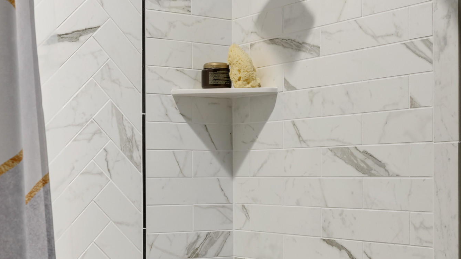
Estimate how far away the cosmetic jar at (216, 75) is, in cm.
197.3
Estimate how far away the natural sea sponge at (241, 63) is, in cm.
193.8
